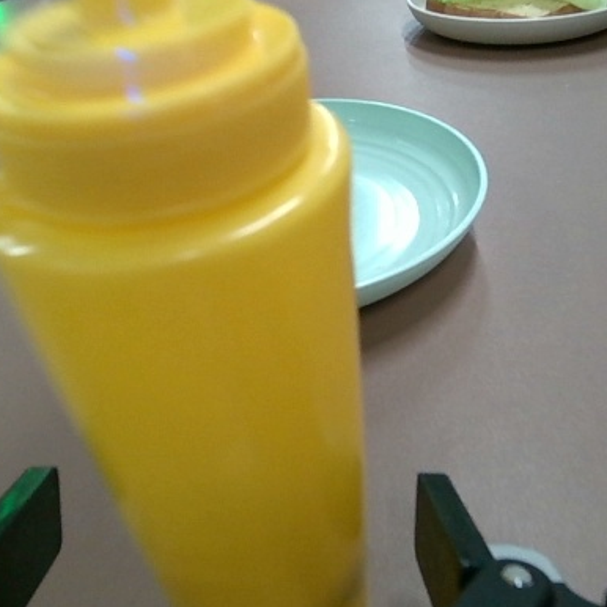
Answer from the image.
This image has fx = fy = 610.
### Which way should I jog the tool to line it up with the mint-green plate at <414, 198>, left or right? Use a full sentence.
In this image, the mint-green plate at <414, 198> sits on the gripper's right.

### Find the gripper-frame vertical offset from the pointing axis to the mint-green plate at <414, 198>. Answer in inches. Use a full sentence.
In the gripper's own frame, the vertical correction needed to align with the mint-green plate at <414, 198> is 3.0 inches up.

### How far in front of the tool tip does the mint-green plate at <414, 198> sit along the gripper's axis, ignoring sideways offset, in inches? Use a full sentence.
In the gripper's forward direction, the gap from the tips to the mint-green plate at <414, 198> measures 5.9 inches.

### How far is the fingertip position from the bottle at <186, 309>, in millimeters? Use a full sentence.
The bottle at <186, 309> is located 115 millimeters from the end effector's fingertips.

